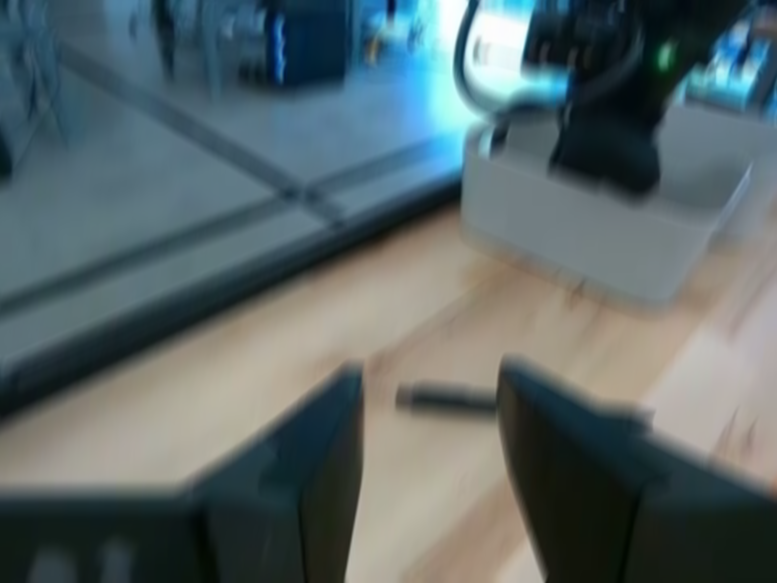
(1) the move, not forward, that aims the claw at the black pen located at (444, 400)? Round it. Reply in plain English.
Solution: Approximately 3 cm right and 10 cm down.
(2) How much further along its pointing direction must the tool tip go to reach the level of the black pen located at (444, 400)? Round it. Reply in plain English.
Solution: 16 cm forward.
